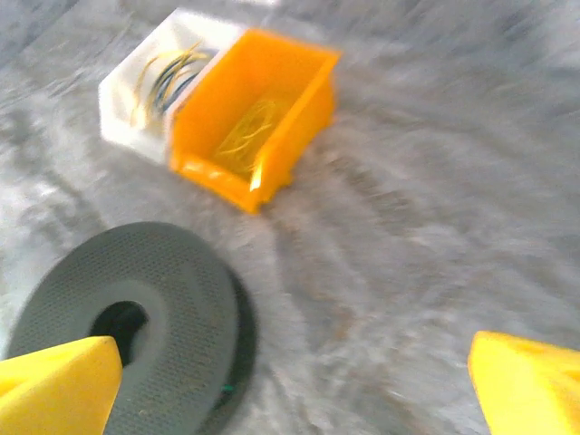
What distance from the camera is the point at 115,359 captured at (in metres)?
0.094

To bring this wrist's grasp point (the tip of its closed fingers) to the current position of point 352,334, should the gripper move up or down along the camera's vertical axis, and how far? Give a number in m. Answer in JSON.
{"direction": "down", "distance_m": 0.067}

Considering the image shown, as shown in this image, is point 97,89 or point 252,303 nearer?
point 252,303

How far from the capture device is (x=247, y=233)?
37.5cm

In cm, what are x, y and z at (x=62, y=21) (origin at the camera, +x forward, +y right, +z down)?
(64.6, -42.1, -36.3)

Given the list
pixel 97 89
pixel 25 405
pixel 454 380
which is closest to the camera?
pixel 25 405

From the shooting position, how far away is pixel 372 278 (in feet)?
1.078

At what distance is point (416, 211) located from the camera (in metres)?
0.350

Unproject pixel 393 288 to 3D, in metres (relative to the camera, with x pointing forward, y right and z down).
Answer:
(0.321, 0.093, 0.064)

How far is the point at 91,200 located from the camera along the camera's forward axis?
0.436 metres

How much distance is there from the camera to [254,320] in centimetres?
33.1

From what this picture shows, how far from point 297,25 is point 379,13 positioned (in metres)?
0.118

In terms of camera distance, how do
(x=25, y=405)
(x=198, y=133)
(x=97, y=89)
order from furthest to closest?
(x=97, y=89), (x=198, y=133), (x=25, y=405)

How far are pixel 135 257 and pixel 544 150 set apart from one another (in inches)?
16.02

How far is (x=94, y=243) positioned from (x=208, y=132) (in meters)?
0.168

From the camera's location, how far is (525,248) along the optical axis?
1.032 ft

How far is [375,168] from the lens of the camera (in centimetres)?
38.1

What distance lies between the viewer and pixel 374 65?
0.449m

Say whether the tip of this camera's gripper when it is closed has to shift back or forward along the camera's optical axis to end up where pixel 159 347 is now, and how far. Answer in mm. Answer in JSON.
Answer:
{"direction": "forward", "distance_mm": 177}

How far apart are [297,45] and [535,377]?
0.373m

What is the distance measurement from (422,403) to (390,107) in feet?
1.014

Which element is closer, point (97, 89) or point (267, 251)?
point (267, 251)

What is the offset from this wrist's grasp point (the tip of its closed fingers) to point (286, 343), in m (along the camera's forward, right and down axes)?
(0.224, -0.005, 0.077)

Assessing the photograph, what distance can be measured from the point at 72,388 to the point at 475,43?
20.28 inches

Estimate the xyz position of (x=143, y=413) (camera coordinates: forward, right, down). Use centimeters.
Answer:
(25.5, -10.7, 14.3)

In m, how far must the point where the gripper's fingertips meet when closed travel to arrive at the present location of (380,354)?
0.232

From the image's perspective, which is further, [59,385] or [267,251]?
[267,251]
